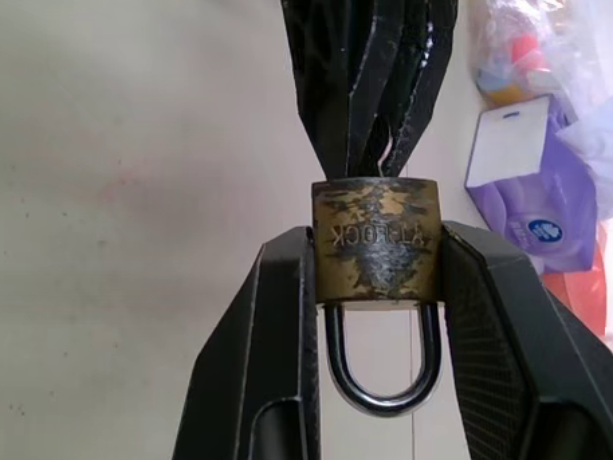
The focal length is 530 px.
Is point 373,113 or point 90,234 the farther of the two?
point 90,234

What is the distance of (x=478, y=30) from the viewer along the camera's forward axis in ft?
1.32

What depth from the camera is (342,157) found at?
0.322ft

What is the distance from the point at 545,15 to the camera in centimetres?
41.2

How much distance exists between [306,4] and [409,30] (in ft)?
0.07

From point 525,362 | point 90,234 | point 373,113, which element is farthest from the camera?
point 90,234

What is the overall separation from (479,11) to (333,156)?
36.5cm

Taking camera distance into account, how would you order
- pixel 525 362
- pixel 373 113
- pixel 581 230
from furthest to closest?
1. pixel 581 230
2. pixel 373 113
3. pixel 525 362

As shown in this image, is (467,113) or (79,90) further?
(467,113)

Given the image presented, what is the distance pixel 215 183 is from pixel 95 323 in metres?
0.07

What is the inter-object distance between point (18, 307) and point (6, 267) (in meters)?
0.01

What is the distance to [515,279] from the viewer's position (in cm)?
7.1

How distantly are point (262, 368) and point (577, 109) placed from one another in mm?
379

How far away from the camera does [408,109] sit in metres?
0.10

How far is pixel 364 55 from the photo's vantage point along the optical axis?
92 millimetres

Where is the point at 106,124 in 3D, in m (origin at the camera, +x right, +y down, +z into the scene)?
(-0.064, -0.034, 0.168)

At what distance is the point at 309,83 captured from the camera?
0.10 meters

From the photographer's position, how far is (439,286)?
9.2 cm

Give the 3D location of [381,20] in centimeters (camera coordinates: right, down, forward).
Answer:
(1.3, -3.7, 9.2)

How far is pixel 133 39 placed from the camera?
0.18m

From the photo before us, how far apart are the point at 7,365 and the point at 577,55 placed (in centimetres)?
45.7

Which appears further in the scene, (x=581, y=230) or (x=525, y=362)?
(x=581, y=230)

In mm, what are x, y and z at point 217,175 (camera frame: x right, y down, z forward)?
(-33, -21, 199)
